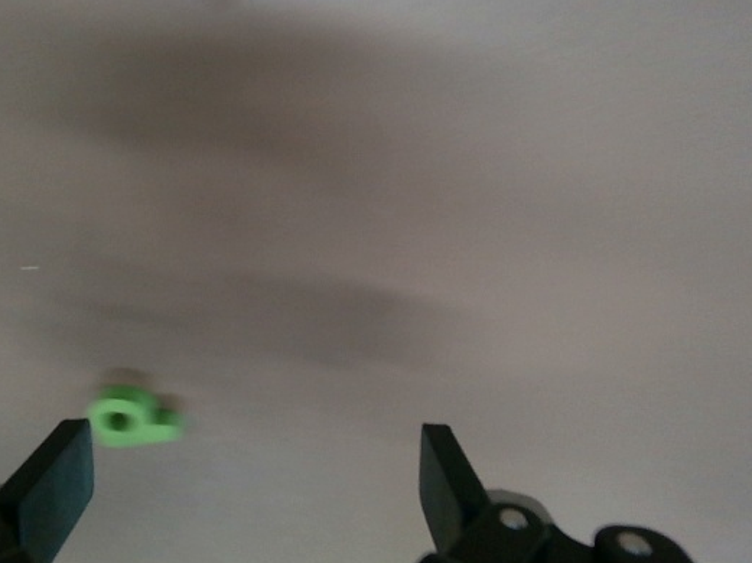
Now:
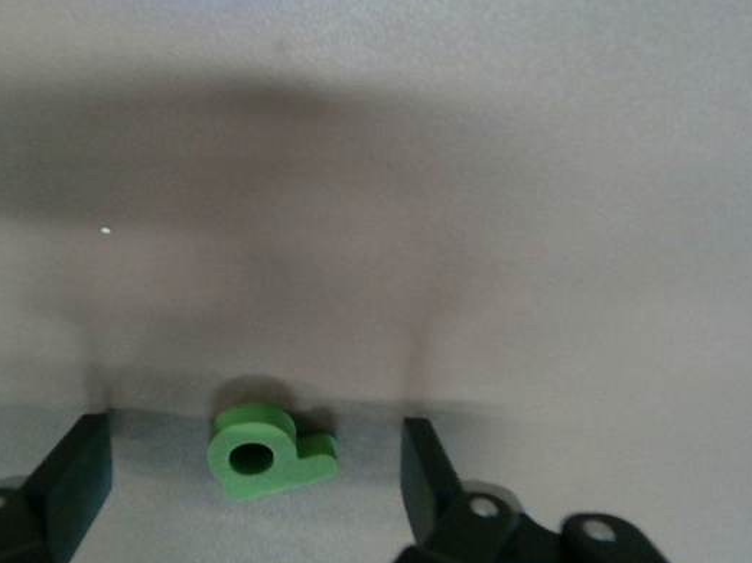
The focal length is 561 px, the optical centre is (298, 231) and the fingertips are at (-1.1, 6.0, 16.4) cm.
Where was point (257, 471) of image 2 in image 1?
[124, 429]
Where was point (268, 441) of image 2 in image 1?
[130, 411]
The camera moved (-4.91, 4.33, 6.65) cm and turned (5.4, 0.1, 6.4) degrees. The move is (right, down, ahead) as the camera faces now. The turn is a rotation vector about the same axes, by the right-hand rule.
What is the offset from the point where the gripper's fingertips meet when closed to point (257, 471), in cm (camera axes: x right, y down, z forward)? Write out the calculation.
In image 1: (124, 429)
Lens distortion: small
Corrected for the turn = (124, 429) rotated by (-5.4, -0.1, -6.4) degrees = (143, 510)
Shift in x = 143 - 257 = -114 px
Pixels from centre = 143 - 298 = -155 px
Depth = (focal length * move right - pixels from centre * move ahead) / shift = (561 * (-4.91) - (-155) * 6.65) / (-114) = (-2754.51 - (-1030.75)) / (-114) = -1723.76 / (-114) = 15.1 cm
Right of the camera = (x - centre x) * depth / focal length = (257 - 298) * 15.1 / 561 = -1.1 cm
Down from the camera = (y - centre y) * depth / focal length = (471 - 231) * 15.1 / 561 = 6.5 cm
From the fingertips = (right, down, depth) - fingertips = (-1.1, 6.5, 15.1) - (-1.1, 6.0, 16.4) = (0.0, 0.5, -1.3) cm
If I closed now, would that point be between the fingertips? yes
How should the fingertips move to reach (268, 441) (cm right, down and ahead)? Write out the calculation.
In image 1: (130, 411)
Lens distortion: small
Corrected for the turn = (130, 411) rotated by (-5.4, -0.1, -6.4) degrees = (148, 490)
Shift in x = 148 - 268 = -120 px
Pixels from centre = 148 - 298 = -150 px
Depth = (focal length * move right - pixels from centre * move ahead) / shift = (561 * (-4.91) - (-150) * 6.65) / (-120) = (-2754.51 - (-997.5)) / (-120) = -1757.01 / (-120) = 14.6 cm
Right of the camera = (x - centre x) * depth / focal length = (268 - 298) * 14.6 / 561 = -0.8 cm
Down from the camera = (y - centre y) * depth / focal length = (441 - 231) * 14.6 / 561 = 5.5 cm
From the fingertips = (right, down, depth) - fingertips = (-0.8, 5.5, 14.6) - (-1.1, 6.0, 16.4) = (0.3, -0.5, -1.8) cm
If I closed now, would that point be between the fingertips? yes
